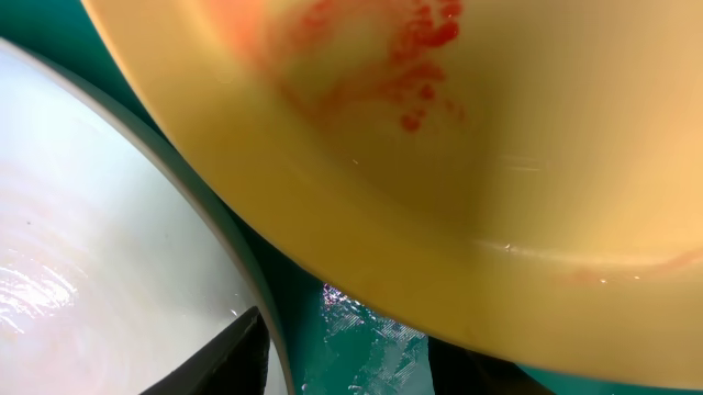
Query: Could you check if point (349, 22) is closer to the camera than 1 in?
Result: no
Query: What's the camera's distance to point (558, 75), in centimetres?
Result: 7 cm
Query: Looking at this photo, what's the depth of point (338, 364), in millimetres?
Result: 104 mm
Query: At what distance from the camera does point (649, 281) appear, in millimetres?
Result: 80 mm
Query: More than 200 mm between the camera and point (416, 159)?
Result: no
